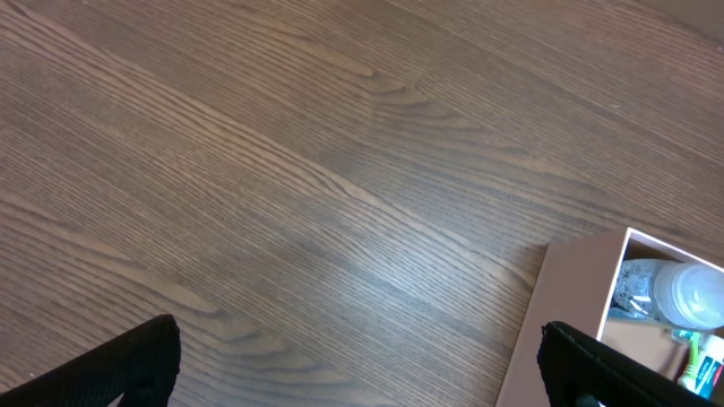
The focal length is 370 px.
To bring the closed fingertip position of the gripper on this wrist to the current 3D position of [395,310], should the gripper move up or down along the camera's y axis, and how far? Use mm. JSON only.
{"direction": "down", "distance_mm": 64}

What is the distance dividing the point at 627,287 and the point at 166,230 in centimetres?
38.2

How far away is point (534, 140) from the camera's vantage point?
394 mm

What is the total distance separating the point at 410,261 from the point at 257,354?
0.528ft

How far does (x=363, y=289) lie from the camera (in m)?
0.342

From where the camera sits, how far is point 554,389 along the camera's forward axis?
88 millimetres

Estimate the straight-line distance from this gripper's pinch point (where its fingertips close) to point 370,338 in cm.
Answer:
25.4

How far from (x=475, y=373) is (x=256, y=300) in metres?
0.211

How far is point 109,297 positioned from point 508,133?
1.371 ft

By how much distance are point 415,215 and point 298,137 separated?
0.141 m

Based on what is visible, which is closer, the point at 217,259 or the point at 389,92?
the point at 217,259

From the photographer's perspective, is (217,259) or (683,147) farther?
(683,147)

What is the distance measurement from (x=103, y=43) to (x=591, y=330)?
0.514 metres

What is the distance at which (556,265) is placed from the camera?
337mm

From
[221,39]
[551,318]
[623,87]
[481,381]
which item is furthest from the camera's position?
[623,87]

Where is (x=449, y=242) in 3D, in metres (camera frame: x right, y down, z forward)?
(0.084, 0.037, 0.360)

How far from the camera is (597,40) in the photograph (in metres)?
0.433

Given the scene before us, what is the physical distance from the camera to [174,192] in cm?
34.7

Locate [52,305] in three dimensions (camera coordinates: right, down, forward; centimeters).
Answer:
(-27.1, 8.8, 31.6)

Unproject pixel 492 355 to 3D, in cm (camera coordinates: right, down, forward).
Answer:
(11.9, 14.0, 33.9)

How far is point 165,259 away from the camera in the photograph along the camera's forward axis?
33.3 cm

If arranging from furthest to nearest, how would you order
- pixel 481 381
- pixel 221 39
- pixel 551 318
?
pixel 221 39, pixel 481 381, pixel 551 318

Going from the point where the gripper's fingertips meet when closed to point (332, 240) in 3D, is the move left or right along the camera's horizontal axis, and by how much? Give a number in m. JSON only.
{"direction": "left", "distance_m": 0.029}

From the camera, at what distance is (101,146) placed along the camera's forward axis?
1.152ft

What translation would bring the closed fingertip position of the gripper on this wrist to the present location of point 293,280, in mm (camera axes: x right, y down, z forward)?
(-64, 36, 243)

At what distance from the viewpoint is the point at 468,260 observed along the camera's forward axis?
1.173ft

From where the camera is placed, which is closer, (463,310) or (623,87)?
(463,310)
